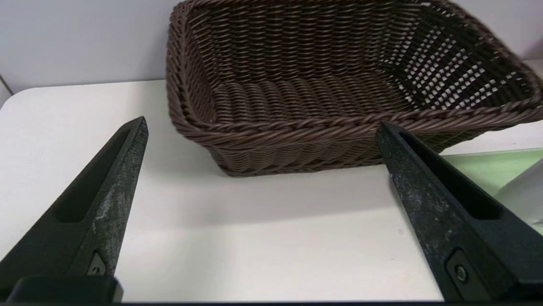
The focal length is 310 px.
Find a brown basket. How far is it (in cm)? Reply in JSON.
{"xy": [337, 121], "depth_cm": 21.3}
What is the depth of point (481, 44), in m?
0.281
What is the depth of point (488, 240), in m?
0.068
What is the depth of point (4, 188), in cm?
29.5
